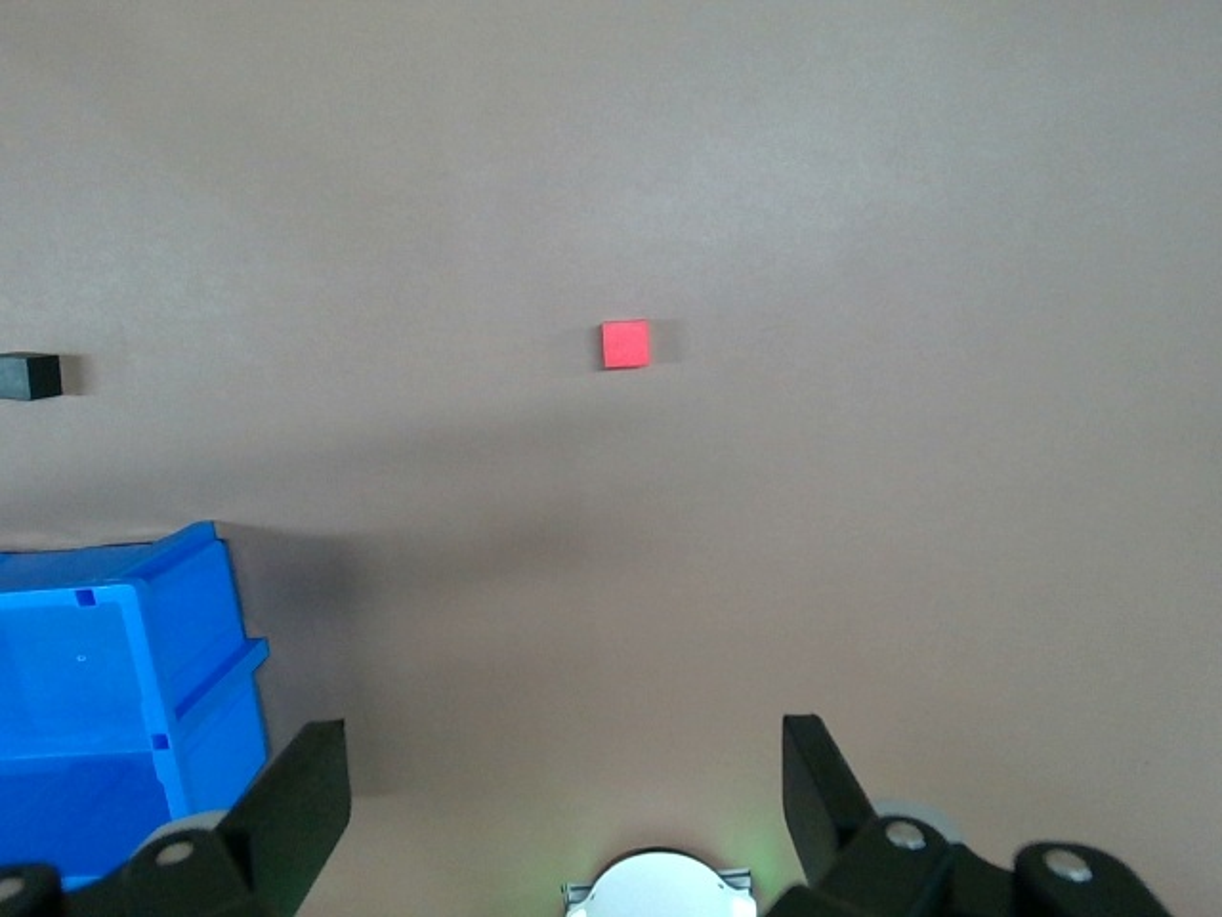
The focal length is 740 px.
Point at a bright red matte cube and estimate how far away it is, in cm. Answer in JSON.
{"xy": [625, 339], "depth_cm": 57.8}
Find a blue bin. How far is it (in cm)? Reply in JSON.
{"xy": [100, 692], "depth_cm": 68.2}
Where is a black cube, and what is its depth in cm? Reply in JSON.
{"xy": [27, 373], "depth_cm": 59.4}
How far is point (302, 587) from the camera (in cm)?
66.6
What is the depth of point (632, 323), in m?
0.58
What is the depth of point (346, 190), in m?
0.59
